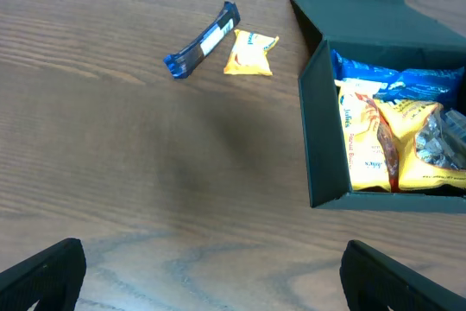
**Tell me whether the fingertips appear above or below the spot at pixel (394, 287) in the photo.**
above

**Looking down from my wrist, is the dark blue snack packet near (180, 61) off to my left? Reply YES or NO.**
YES

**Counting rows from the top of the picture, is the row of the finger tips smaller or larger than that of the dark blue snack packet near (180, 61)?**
larger

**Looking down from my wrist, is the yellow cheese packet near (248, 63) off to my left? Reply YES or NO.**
NO

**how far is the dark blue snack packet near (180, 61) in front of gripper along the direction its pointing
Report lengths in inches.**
12

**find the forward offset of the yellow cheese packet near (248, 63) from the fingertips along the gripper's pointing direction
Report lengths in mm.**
310

